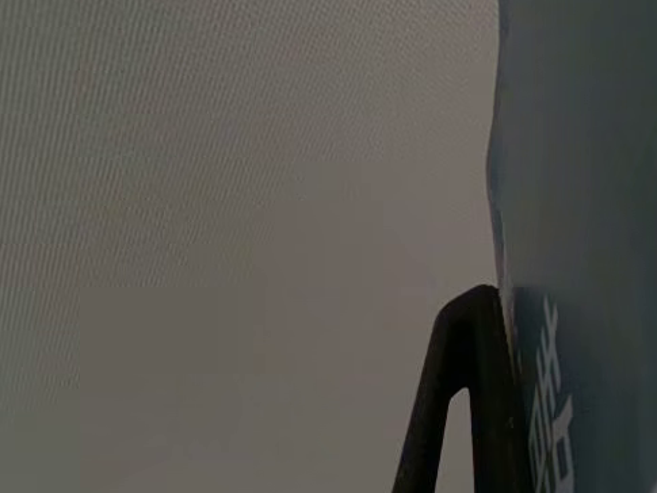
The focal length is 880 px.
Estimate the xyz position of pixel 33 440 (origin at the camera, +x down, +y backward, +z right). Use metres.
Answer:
(0.064, -0.294, -0.096)

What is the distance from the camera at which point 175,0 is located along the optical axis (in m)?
0.214

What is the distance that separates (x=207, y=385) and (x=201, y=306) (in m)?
0.039

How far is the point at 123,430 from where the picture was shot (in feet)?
1.003

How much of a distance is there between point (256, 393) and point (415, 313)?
0.064 m

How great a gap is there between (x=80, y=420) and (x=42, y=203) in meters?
0.090

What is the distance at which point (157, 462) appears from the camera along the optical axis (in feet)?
1.062

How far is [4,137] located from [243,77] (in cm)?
5.8

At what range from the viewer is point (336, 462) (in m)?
0.366

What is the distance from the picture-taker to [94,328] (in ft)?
0.886

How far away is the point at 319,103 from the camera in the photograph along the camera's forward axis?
24.7 centimetres

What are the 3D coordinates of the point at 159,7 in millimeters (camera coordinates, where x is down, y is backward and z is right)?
(-54, -213, -38)

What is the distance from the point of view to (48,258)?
24.8cm

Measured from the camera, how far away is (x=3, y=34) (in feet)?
0.674

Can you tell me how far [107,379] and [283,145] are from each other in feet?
0.321

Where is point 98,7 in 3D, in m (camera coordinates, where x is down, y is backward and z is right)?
(-0.052, -0.209, -0.050)

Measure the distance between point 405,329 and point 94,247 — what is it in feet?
0.401

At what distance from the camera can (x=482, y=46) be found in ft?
0.831
